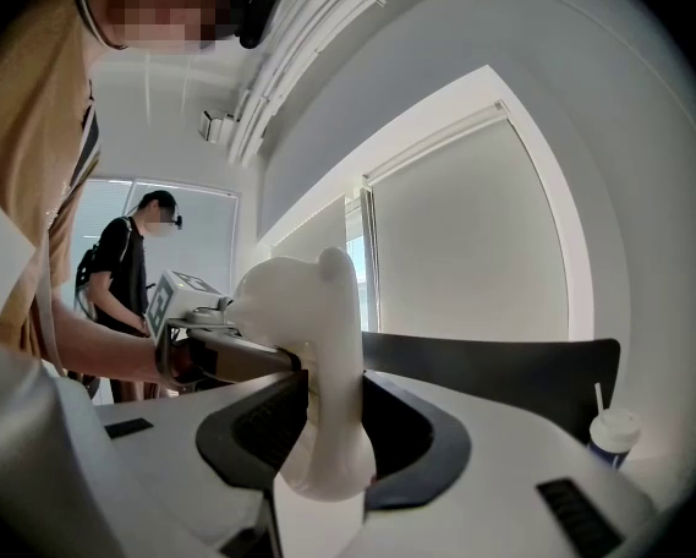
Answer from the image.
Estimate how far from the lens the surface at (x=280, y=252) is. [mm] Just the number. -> 1669
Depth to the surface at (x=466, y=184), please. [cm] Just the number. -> 56.8
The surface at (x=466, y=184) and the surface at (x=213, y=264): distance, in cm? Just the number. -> 199.5
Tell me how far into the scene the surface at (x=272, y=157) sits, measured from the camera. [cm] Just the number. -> 179.2
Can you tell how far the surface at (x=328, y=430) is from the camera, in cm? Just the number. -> 8.7
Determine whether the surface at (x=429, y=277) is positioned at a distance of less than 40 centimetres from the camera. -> no
